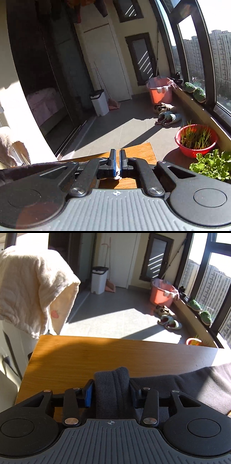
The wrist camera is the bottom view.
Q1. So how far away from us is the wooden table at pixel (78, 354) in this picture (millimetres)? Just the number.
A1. 206

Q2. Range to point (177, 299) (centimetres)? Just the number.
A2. 173.6

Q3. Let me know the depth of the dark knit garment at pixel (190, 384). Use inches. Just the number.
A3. 6.8

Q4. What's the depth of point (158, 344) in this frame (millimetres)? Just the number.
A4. 262

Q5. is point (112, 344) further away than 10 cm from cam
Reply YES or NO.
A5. YES

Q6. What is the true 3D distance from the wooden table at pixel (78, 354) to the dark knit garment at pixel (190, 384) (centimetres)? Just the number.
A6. 18.1

